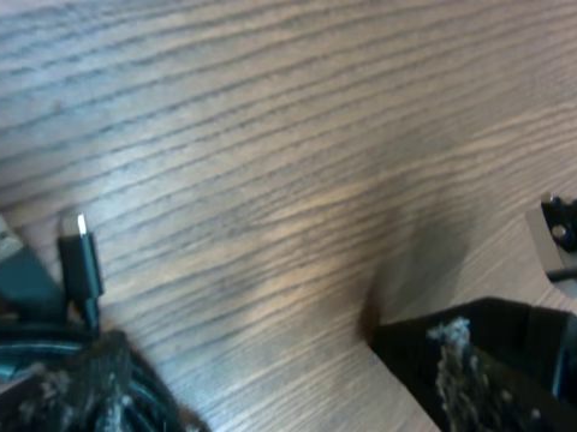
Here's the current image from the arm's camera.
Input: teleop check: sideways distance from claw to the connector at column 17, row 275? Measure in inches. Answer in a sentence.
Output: The lateral offset of the connector at column 17, row 275 from the gripper fingertips is 3.4 inches to the left.
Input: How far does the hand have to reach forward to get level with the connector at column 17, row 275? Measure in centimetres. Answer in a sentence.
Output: The approach-axis offset between the TCP and the connector at column 17, row 275 is 3.0 centimetres.
